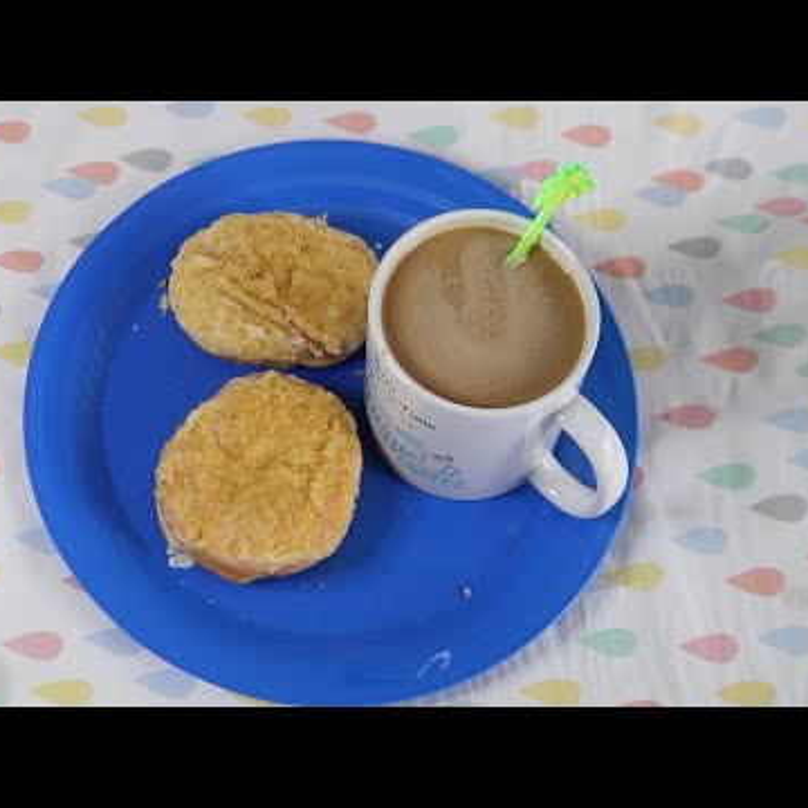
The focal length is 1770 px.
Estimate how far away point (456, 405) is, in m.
0.646
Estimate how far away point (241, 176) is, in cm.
77.1
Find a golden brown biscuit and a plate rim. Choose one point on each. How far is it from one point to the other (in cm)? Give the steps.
Golden brown biscuit: at (261, 479), depth ≈ 69.0 cm
Plate rim: at (77, 553), depth ≈ 69.4 cm
Gap in the image plane ≈ 7.8 cm
Depth gap = 69.4 − 69.0 = 0.4 cm
Total distance = √(gap in the image plane² + depth gap²) = √(7.8² + 0.4²) = 7.8 cm
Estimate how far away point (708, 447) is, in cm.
74.9
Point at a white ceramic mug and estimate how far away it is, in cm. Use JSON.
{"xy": [501, 432], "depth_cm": 65.4}
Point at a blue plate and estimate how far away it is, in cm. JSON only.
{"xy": [398, 537], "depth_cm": 70.7}
